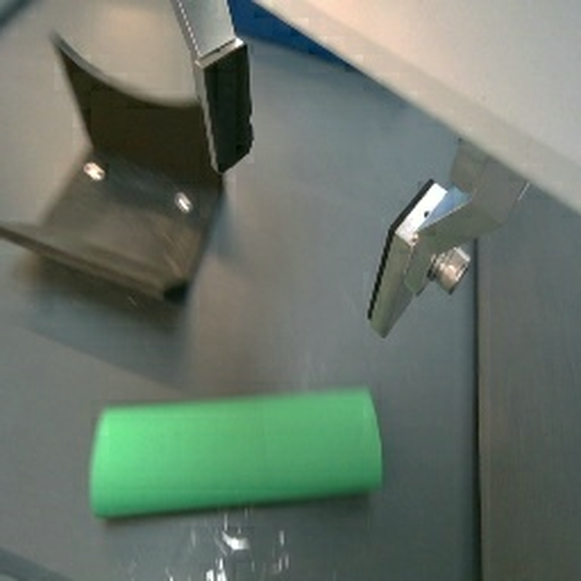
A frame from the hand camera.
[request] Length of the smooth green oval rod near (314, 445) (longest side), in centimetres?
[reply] 14.8 centimetres
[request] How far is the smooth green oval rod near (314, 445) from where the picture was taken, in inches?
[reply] 7.4 inches
